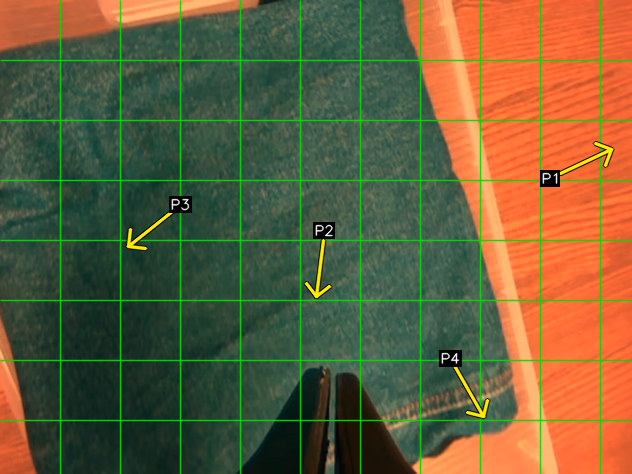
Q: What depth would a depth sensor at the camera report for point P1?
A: Approximately 42.3 centimeters.
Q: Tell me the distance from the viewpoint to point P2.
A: The camera is 24.4 centimeters from point P2.
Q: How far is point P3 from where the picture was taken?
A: About 23.0 centimeters from the camera.
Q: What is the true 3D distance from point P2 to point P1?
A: I get 37.1 centimeters.
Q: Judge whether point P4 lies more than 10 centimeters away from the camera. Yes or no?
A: Yes.
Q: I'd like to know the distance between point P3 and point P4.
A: Looks like 22.5 centimeters.
